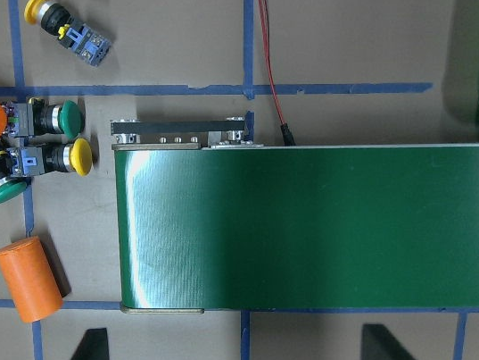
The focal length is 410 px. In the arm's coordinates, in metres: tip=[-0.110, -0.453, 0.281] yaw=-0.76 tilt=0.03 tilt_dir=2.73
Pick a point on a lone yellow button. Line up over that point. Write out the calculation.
Lone yellow button: at (54, 20)
Spot straight below the gripper: (222, 221)
Offset right in the picture ≈ -0.156 m
Offset up in the picture ≈ 0.188 m
Picture right, in the arm's axes = (cos(yaw), sin(yaw)) = (cos(-0.76), sin(-0.76)) = (0.725, -0.689)
Picture up, in the arm's axes = (-sin(yaw), cos(yaw)) = (0.689, 0.725)
Move = offset right × picture right + offset up × picture up = -0.156 × (0.725, -0.689) + 0.188 × (0.689, 0.725) = (0.016, 0.244) m
New position = tip + move = (-0.110, -0.453) + (0.016, 0.244) = (-0.094, -0.209) m
Length of the move = √(0.016² + 0.244²) = 0.245 m
Lined up before the move (within 0.02 m)? 0.245 ≥ 0.02, so no
